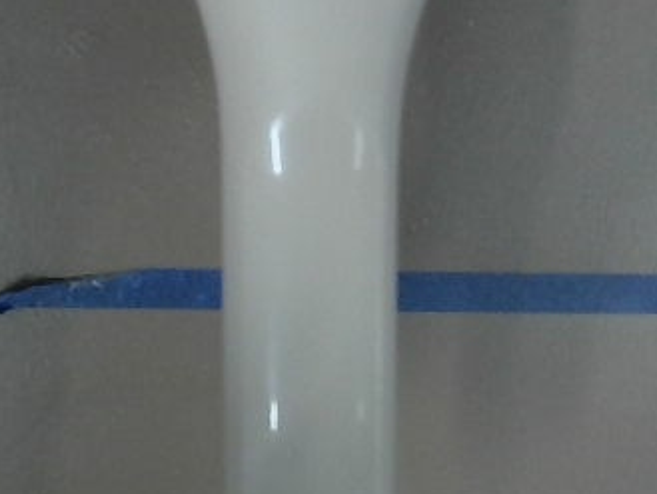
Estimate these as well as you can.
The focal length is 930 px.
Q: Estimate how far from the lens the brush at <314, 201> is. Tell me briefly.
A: Roughly 12.4 centimeters from the viewpoint.
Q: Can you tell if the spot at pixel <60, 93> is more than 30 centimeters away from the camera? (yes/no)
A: No.
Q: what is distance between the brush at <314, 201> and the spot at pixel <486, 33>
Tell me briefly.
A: I'd say 8.0 centimeters.
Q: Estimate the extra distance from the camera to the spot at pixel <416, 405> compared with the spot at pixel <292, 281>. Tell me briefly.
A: Estimated 9.6 centimeters.
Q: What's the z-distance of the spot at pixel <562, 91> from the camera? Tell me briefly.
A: Depth: 19.6 centimeters.
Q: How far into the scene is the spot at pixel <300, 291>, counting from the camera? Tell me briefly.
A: Somewhere near 12.5 centimeters.
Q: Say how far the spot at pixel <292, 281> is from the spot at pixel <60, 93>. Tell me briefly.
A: I get 8.0 centimeters.
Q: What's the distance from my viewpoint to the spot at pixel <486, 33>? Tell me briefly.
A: Looks like 18.8 centimeters.
